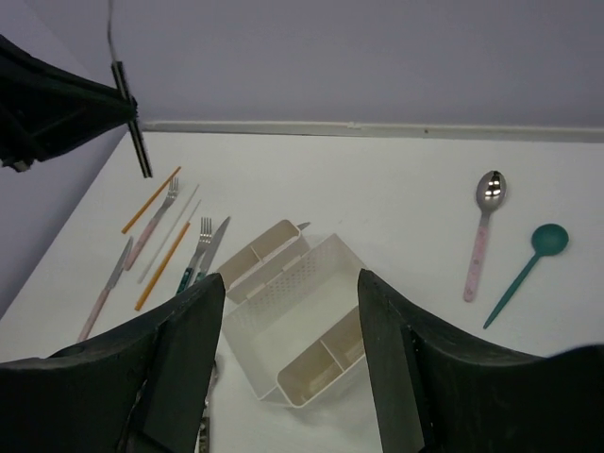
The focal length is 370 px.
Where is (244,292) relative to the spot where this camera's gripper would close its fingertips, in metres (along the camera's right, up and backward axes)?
(-0.071, -0.062, -0.332)

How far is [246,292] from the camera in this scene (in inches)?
19.01

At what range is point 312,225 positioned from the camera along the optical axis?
2.108 feet

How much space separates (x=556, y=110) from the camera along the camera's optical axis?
22.98 inches

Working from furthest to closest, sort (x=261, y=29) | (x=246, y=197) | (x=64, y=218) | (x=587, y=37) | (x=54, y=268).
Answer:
(x=64, y=218) → (x=54, y=268) → (x=246, y=197) → (x=261, y=29) → (x=587, y=37)

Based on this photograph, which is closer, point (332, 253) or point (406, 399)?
point (406, 399)

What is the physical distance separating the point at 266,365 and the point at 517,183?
0.468 metres

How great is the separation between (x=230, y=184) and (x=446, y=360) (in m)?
0.722

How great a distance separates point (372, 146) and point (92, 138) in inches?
19.55

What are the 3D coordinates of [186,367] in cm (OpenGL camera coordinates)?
(-3.2, -3.7, -10.0)

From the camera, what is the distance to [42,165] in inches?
32.22

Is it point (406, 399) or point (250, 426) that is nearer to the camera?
point (406, 399)

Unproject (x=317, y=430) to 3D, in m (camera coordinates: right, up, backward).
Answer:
(0.018, -0.258, -0.474)

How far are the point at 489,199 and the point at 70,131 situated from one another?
52.7 cm

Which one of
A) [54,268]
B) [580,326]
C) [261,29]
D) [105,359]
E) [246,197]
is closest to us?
[105,359]

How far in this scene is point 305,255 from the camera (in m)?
0.497

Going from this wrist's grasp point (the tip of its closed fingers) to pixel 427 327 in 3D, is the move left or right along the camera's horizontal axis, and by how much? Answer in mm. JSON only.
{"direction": "right", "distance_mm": 34}

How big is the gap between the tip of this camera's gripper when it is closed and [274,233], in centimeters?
35.6

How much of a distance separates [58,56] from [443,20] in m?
0.799

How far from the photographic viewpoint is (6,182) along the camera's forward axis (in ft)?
2.485

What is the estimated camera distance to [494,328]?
47.6 cm

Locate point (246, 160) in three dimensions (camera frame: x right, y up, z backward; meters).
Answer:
(-0.119, 0.142, -0.776)

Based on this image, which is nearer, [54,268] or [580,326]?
[580,326]

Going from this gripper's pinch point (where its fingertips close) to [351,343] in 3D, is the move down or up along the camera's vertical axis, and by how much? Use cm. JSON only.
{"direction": "down", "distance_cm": 11.0}

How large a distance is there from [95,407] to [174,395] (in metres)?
0.035

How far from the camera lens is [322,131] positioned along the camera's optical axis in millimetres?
765

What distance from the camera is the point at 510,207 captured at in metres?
0.555
